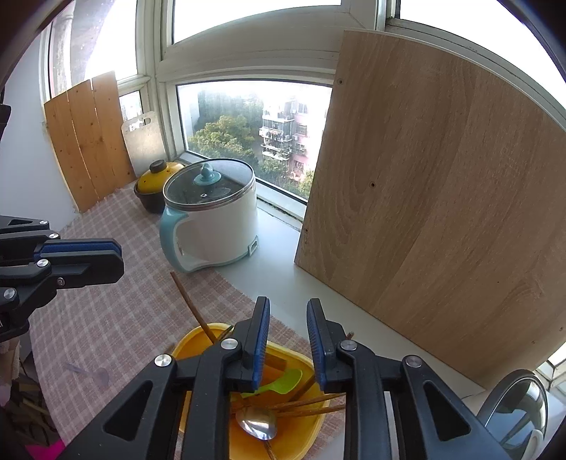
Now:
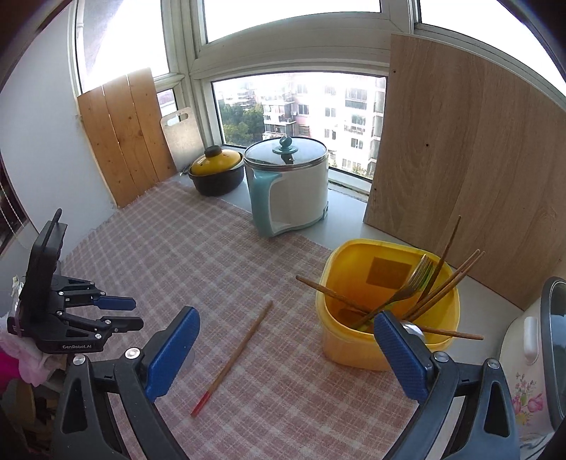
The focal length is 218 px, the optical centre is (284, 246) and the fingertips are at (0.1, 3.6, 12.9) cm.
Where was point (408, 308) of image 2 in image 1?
[279, 402]
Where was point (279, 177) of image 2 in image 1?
[186, 217]
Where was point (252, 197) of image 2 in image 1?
[161, 235]
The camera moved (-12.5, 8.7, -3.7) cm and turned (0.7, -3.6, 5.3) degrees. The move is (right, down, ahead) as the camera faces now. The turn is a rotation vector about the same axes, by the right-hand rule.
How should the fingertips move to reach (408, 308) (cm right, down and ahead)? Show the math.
Match in image 1: (279, 402)
Lens distortion: too large to triangulate
Depth ≈ 22.2 cm
Right of the camera ≈ 14.6 cm
Down from the camera ≈ 7.4 cm
From the fingertips = (right, down, depth) - fingertips = (14.6, 7.4, 22.2) - (0.1, 3.6, 12.9) = (14.5, 3.8, 9.3) cm
Between the fingers? no
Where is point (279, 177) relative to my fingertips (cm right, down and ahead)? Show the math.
Match in image 1: (186, 217)
Lens distortion: too large to triangulate
Depth ≈ 35.2 cm
Right of the camera ≈ -0.9 cm
Down from the camera ≈ -11.5 cm
From the fingertips = (right, down, depth) - fingertips = (-0.9, -11.5, 35.2) - (0.1, 3.6, 12.9) = (-1.0, -15.1, 22.3) cm
Between the fingers? no
